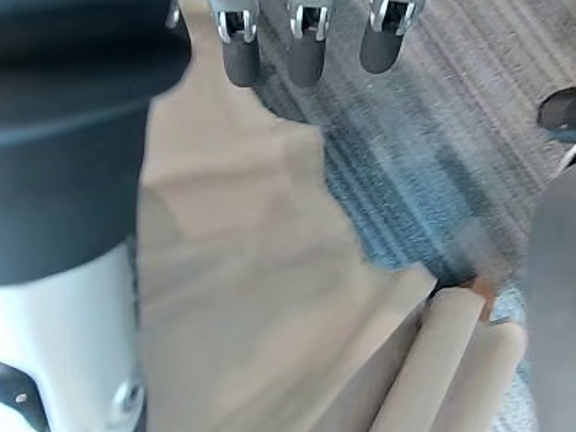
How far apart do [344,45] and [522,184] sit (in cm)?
32.2

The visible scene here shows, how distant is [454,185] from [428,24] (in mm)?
227

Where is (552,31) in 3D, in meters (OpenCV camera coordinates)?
(0.321, -0.225, 0.529)

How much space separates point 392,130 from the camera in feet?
2.147

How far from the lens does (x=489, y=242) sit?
619 millimetres

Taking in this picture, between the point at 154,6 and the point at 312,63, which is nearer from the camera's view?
the point at 154,6

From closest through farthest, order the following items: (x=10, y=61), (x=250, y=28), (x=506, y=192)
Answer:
(x=10, y=61)
(x=250, y=28)
(x=506, y=192)

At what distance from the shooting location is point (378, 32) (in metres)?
0.152

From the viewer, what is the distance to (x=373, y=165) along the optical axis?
2.236 ft

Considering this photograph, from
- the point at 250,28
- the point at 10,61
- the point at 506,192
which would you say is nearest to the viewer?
the point at 10,61

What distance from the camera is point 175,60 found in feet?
0.197

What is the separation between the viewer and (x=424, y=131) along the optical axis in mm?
630

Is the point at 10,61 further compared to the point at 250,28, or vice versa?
the point at 250,28

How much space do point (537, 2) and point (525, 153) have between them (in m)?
0.186

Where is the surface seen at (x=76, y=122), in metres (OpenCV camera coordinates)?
(-0.026, -0.012, 0.054)

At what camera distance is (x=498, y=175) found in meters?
0.594

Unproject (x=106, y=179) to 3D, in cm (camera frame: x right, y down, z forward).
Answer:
(-2.6, -0.5, 6.2)

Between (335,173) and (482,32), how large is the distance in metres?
0.287

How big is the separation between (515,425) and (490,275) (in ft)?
0.678

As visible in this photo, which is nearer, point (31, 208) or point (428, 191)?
point (31, 208)

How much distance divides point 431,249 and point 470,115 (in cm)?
20.1

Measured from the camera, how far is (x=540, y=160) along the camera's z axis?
0.566 meters

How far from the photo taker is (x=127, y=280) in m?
0.074
